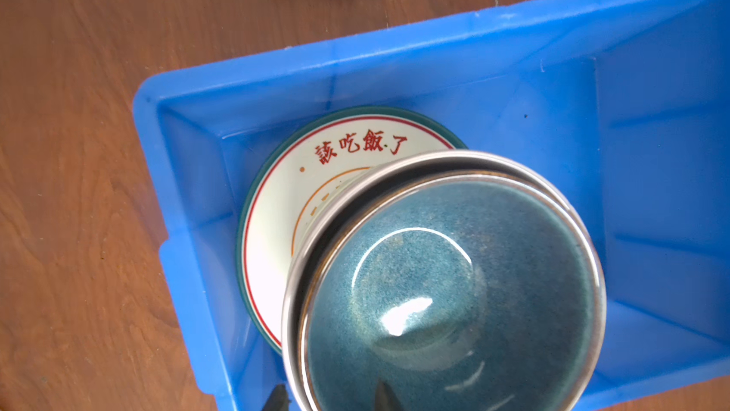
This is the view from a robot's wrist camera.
Is the TCP nearer the dark blue bowl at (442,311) or the lettered plate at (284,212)? Reply in plain English.
The dark blue bowl is closer.

